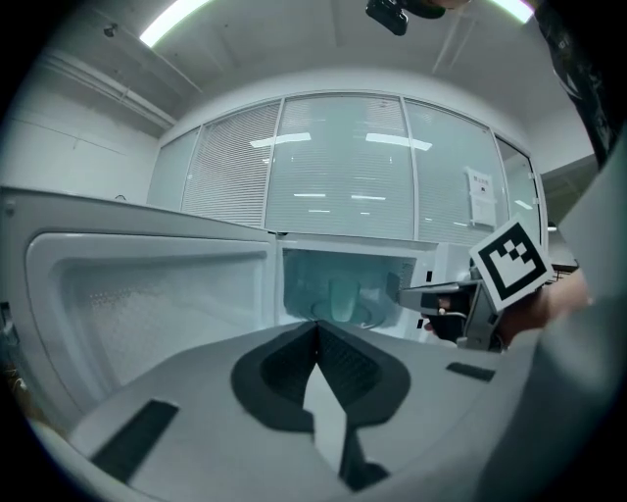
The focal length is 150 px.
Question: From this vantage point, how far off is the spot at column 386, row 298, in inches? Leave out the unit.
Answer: 12.0

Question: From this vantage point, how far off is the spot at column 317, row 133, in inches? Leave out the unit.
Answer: 38.8

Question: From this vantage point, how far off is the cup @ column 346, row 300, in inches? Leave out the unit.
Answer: 12.9

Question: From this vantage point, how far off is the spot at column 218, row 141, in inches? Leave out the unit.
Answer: 45.7

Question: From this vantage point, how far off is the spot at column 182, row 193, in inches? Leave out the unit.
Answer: 49.0

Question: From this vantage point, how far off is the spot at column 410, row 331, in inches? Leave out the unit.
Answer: 10.2

